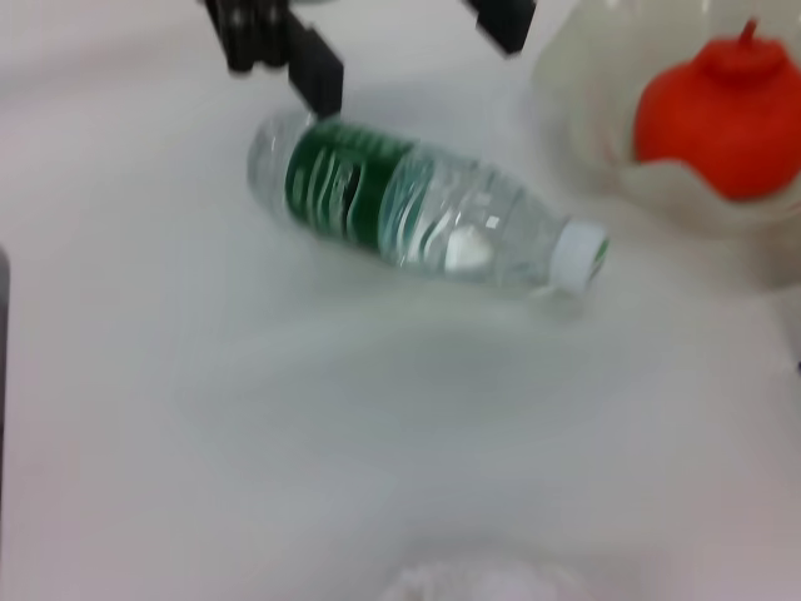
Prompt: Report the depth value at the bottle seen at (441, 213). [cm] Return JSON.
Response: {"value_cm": 34.0}

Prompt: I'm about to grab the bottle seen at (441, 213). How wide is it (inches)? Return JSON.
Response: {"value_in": 2.3}

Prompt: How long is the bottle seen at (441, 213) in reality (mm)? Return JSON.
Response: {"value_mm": 176}

